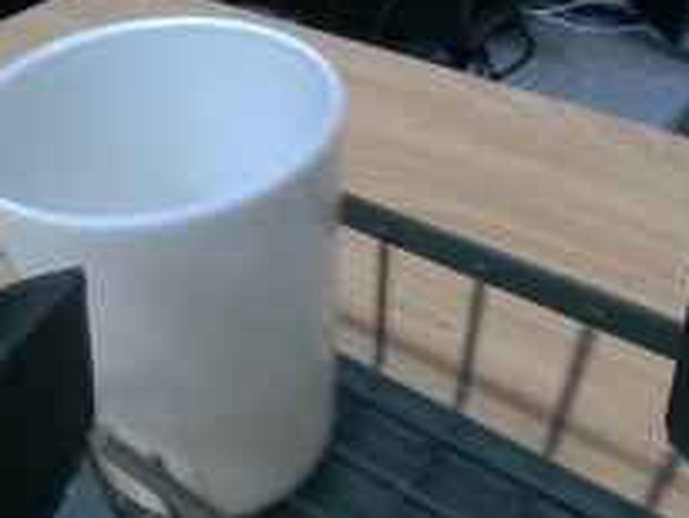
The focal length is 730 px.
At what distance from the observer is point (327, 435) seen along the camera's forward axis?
0.20m

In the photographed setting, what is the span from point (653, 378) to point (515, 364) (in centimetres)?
5.0

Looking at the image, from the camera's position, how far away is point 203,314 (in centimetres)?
13.0

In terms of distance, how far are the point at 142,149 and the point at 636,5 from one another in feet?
5.65

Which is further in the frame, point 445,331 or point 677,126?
point 677,126

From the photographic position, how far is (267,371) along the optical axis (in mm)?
150

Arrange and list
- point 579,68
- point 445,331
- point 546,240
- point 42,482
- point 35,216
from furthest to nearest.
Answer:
1. point 579,68
2. point 546,240
3. point 445,331
4. point 35,216
5. point 42,482

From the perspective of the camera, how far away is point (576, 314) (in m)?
0.17

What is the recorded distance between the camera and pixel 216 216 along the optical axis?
0.381 feet

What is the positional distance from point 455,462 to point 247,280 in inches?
4.21

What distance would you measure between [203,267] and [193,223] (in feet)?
0.03

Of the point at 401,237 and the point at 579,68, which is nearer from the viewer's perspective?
the point at 401,237

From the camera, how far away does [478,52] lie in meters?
1.76

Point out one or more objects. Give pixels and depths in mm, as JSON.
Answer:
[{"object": "basket", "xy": [472, 516], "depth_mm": 196}, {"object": "cup", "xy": [176, 294], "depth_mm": 125}]

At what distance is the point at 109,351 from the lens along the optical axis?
0.451 feet

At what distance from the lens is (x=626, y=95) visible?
5.283 feet

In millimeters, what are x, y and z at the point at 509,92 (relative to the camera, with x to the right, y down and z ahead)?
(95, -96, 432)

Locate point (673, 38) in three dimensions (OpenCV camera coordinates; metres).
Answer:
(0.666, -0.446, 1.523)
